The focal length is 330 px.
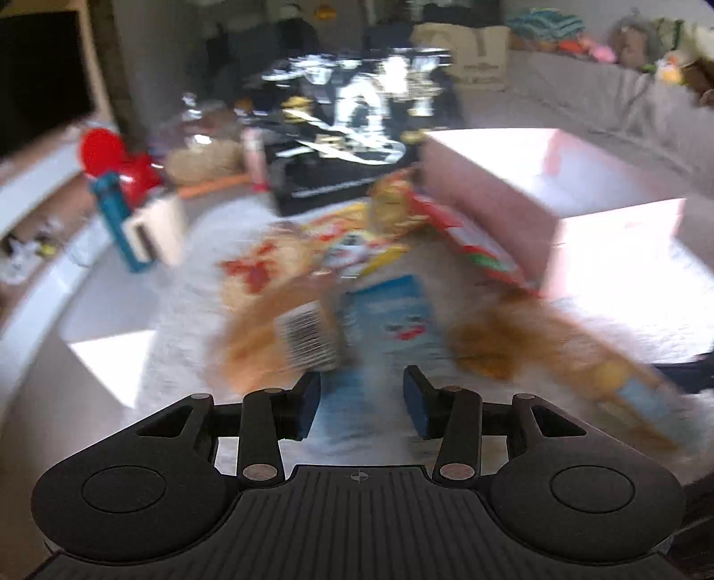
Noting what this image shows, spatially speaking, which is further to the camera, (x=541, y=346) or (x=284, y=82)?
(x=284, y=82)

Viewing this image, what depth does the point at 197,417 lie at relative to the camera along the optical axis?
0.078m

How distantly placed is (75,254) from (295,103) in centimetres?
193.4

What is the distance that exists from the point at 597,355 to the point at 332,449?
0.147 meters

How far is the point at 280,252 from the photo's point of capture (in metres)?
0.245

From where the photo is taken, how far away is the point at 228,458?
15.9 cm

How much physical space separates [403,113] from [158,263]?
0.535 metres

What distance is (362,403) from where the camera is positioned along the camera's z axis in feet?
0.560

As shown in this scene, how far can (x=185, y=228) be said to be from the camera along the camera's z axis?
555mm

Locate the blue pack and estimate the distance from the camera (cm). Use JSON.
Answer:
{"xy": [392, 321], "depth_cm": 21.1}

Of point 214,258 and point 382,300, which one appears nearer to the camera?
point 382,300

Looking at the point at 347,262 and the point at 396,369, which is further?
the point at 347,262

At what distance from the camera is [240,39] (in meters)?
1.301

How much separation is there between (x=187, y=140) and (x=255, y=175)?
0.345 metres

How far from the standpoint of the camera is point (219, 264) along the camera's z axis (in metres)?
0.296

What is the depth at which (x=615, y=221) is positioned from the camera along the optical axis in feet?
0.591

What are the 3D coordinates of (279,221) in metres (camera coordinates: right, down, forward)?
(-0.082, -0.077, 0.339)

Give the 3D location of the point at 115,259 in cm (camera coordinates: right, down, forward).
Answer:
(-57.9, -8.5, 64.3)
